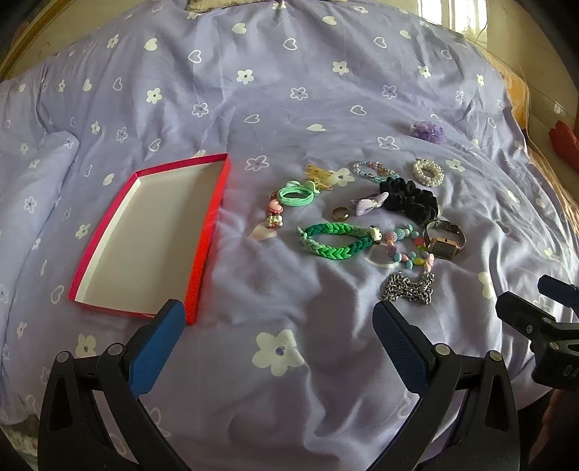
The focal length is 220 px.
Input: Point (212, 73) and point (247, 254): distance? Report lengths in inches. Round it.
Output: 18 in
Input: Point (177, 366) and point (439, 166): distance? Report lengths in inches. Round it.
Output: 18 in
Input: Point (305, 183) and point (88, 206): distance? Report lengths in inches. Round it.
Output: 19 in
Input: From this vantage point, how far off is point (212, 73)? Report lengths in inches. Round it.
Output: 16 in
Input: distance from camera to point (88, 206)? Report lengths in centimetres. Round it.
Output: 36 cm
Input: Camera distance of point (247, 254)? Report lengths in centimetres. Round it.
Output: 24 cm
